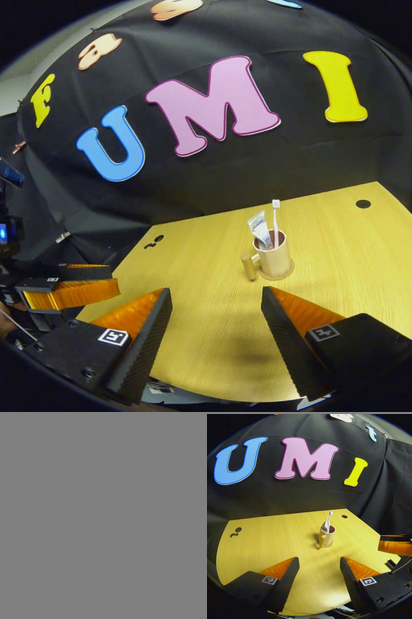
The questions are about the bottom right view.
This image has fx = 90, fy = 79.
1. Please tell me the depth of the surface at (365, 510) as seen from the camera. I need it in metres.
0.846 meters
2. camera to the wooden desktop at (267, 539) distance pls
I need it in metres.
0.449 meters
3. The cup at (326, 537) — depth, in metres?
0.411 meters
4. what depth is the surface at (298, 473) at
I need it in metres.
0.459 meters
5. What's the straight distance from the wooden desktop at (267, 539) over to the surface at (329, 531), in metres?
0.339 meters
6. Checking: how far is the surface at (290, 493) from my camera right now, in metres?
0.546 meters
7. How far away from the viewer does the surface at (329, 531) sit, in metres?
0.448 meters
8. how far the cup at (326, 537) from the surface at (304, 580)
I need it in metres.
0.248 meters
